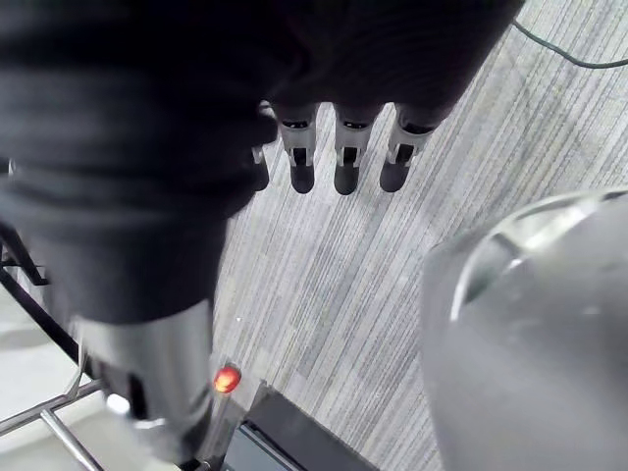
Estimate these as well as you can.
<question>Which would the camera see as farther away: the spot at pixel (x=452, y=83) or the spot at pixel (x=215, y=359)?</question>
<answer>the spot at pixel (x=215, y=359)</answer>
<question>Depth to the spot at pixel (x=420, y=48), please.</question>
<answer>6.6 cm</answer>
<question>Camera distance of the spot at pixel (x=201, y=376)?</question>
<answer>8.1 cm</answer>
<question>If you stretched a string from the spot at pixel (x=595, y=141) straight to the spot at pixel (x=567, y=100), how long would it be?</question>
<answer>7.5 cm</answer>
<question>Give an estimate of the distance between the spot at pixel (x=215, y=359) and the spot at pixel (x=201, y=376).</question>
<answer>81.8 cm</answer>
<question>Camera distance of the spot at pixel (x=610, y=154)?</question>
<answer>43.4 cm</answer>
